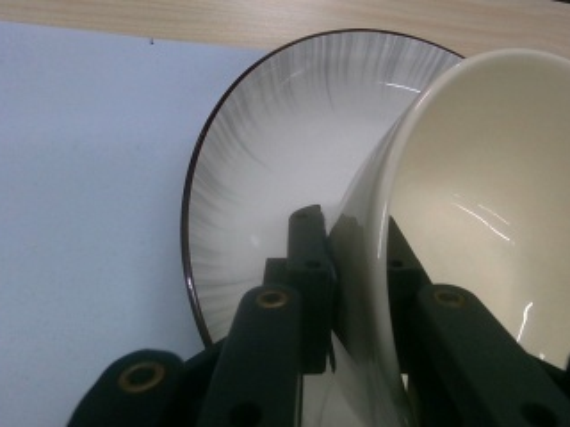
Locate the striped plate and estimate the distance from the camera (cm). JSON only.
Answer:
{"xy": [280, 152], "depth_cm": 15.6}

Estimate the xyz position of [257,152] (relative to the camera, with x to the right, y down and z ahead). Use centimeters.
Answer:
(-1.0, -2.4, 15.0)

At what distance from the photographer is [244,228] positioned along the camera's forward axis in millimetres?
142

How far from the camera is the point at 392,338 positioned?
0.221 ft

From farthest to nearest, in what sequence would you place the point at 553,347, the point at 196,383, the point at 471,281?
the point at 471,281, the point at 553,347, the point at 196,383

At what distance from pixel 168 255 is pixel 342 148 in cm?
8.5

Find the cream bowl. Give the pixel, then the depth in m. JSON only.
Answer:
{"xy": [529, 205], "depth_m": 0.128}

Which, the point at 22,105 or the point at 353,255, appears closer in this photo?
the point at 353,255

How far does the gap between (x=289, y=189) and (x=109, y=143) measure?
0.232 ft

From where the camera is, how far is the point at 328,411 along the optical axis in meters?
0.112

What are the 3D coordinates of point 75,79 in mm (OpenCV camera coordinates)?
(-82, -53, 154)

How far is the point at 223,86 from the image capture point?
172mm

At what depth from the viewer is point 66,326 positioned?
127 mm

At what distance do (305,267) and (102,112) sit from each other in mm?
117

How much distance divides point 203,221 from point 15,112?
84 mm

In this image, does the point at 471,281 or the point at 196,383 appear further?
the point at 471,281

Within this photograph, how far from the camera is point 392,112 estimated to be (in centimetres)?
17.8

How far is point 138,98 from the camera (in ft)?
0.520

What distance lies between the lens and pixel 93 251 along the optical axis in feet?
0.445
